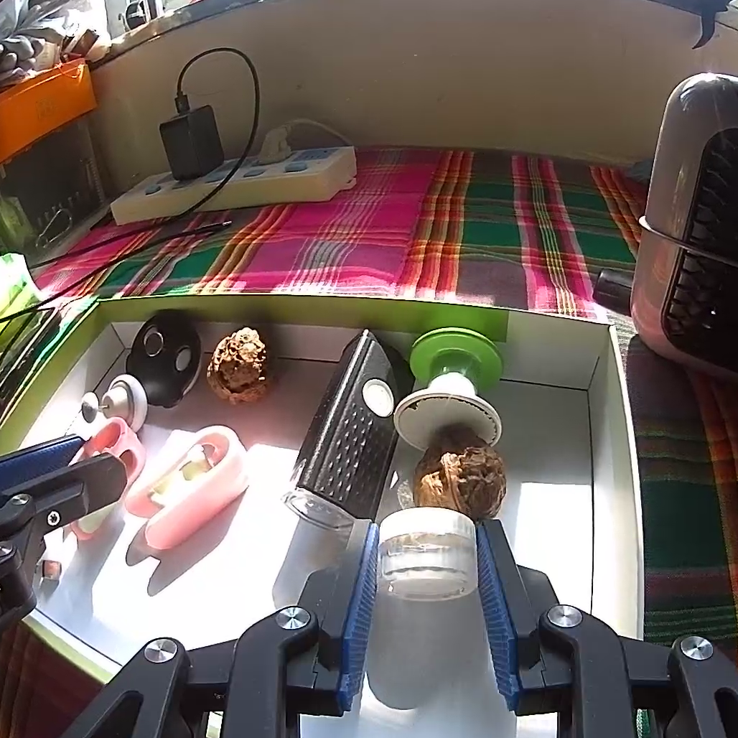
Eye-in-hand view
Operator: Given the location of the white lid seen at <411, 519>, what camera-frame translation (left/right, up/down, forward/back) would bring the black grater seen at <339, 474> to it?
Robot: 2.1 centimetres right, then 1.0 centimetres down, then 1.4 centimetres back
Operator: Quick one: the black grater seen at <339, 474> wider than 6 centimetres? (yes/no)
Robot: no
